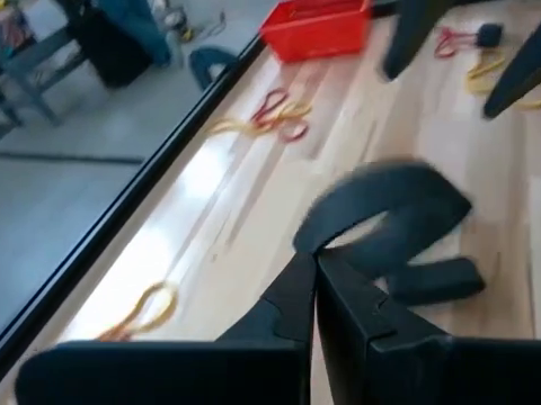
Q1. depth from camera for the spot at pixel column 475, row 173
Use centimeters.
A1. Looks like 29.0 cm.

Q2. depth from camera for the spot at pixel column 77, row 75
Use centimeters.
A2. Looks like 385.1 cm.

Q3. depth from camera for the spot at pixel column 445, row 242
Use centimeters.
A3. Looks like 25.6 cm.

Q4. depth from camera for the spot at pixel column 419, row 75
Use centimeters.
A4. Looks like 41.3 cm.

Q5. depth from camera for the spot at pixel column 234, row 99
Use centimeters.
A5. Looks like 51.3 cm.

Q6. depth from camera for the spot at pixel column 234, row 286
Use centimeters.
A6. Looks like 28.8 cm.

